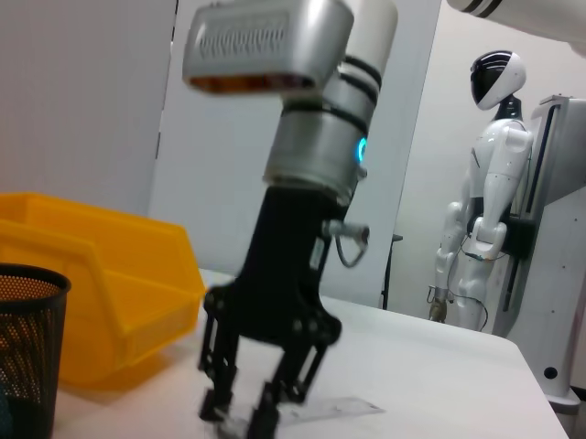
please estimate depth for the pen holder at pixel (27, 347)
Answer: ~33.2 cm
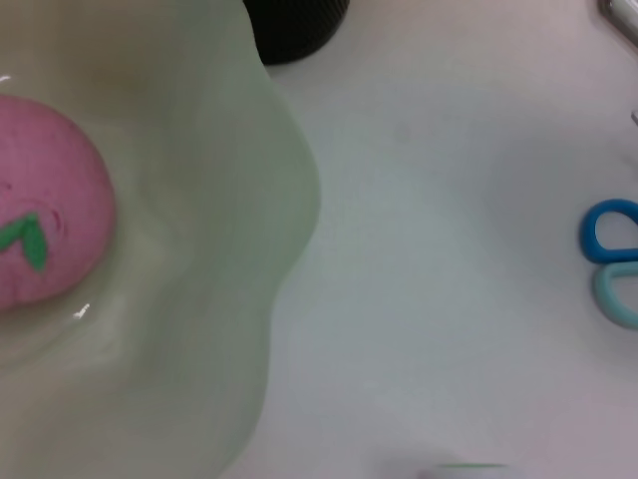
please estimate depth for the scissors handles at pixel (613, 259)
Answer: ~24.3 cm
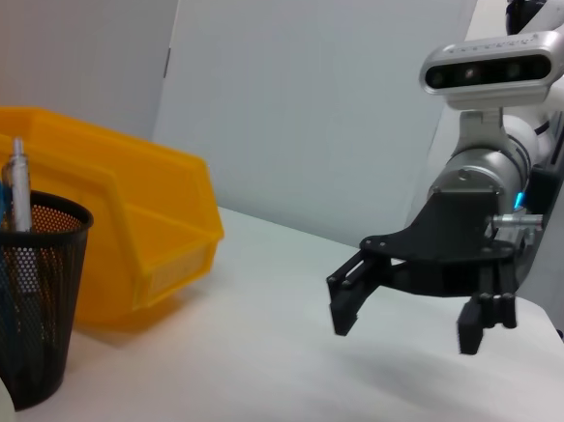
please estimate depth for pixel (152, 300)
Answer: ~42.6 cm
